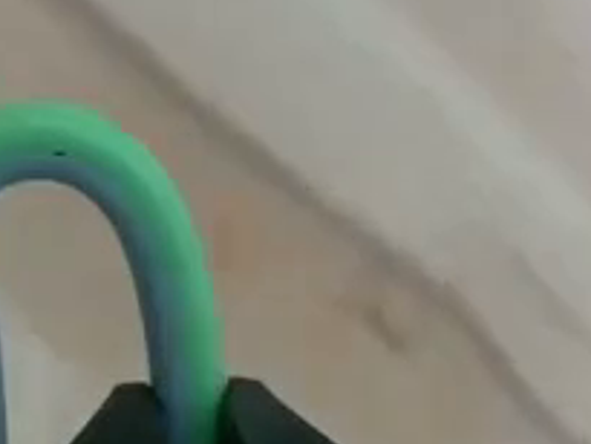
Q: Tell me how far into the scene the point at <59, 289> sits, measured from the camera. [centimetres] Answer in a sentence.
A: In this image, the depth of the point at <59, 289> is roughly 17.0 cm.
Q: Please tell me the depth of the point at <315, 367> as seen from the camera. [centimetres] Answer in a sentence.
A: From where the picture was taken, the point at <315, 367> is about 17.8 cm away.
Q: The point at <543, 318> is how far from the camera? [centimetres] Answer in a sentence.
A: The camera sees the point at <543, 318> at a depth of 18.6 cm.
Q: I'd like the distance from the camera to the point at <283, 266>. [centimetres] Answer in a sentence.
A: Along the camera's viewing axis, the point at <283, 266> is 17.7 cm out.
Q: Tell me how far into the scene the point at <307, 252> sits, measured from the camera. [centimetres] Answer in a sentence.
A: The point at <307, 252> appears at a camera distance of 17.8 cm.
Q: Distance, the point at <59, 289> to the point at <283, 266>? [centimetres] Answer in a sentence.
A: The segment joining the point at <59, 289> and the point at <283, 266> has a length of 4.2 cm.
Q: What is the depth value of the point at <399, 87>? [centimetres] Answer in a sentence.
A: The depth of the point at <399, 87> is 18.2 cm.
